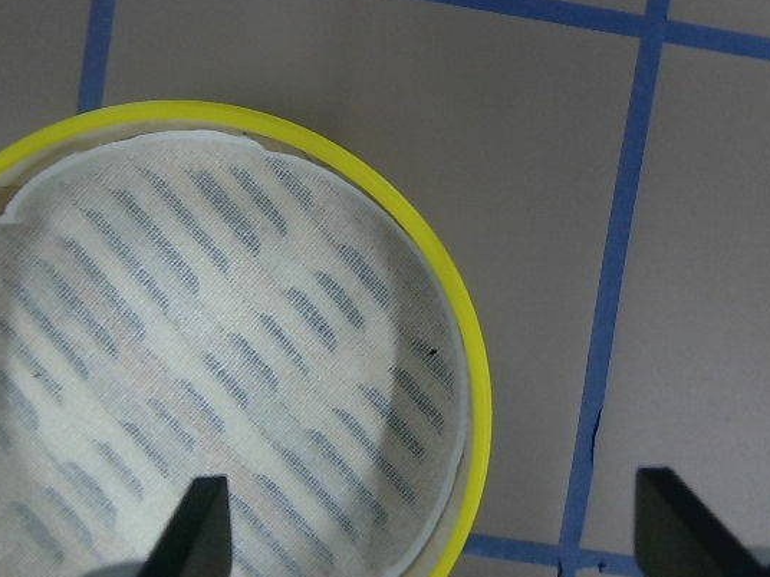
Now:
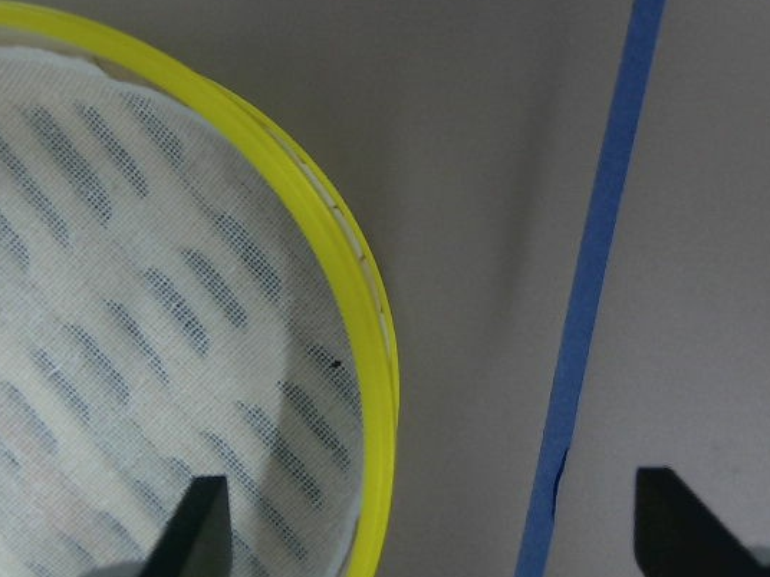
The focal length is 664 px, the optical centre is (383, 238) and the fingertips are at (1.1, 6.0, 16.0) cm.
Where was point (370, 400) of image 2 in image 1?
[473, 374]
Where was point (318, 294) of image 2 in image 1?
[417, 301]
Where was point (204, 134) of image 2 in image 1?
[330, 185]
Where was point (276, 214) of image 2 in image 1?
[384, 243]
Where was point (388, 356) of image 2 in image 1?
[481, 341]
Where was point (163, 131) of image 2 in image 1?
[298, 184]
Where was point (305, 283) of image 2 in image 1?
[407, 292]
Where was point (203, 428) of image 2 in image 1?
[335, 406]
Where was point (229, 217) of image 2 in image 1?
[349, 246]
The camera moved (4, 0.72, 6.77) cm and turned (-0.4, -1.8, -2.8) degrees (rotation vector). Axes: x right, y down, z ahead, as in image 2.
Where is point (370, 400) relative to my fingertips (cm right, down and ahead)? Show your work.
In image 1: (473, 374)
Lens distortion: small
Without the rotation = (473, 374) rotated by (0.4, 1.8, 2.8) degrees = (488, 375)
Disparity in x = 488 - 370 = 118 px
Pixels from centre = 488 - 383 = 105 px
Depth = (focal length * move right - pixels from centre * move ahead) / disparity = (664 * 4 - 105 * 6.77) / 118 = (2656 - 710.85) / 118 = 1945.15 / 118 = 16.5 cm
Right of the camera = (x - centre x) * depth / focal length = (370 - 383) * 16.5 / 664 = -0.3 cm
Down from the camera = (y - centre y) * depth / focal length = (400 - 238) * 16.5 / 664 = 4.0 cm
From the fingertips = (right, down, depth) - fingertips = (-0.3, 4.0, 16.5) - (1.1, 6.0, 16.0) = (-1.4, -2.0, 0.5) cm
Between the fingers? no
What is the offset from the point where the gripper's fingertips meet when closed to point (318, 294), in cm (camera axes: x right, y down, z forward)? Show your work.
In image 1: (417, 301)
Lens distortion: small
Without the rotation = (417, 301) rotated by (0.4, 1.8, 2.8) degrees = (435, 299)
Disparity in x = 435 - 318 = 117 px
Pixels from centre = 435 - 383 = 52 px
Depth = (focal length * move right - pixels from centre * move ahead) / disparity = (664 * 4 - 52 * 6.77) / 117 = (2656 - 352.04) / 117 = 2303.96 / 117 = 19.7 cm
Right of the camera = (x - centre x) * depth / focal length = (318 - 383) * 19.7 / 664 = -1.9 cm
Down from the camera = (y - centre y) * depth / focal length = (294 - 238) * 19.7 / 664 = 1.7 cm
From the fingertips = (right, down, depth) - fingertips = (-1.9, 1.7, 19.7) - (1.1, 6.0, 16.0) = (-3.0, -4.3, 3.7) cm
Between the fingers? no
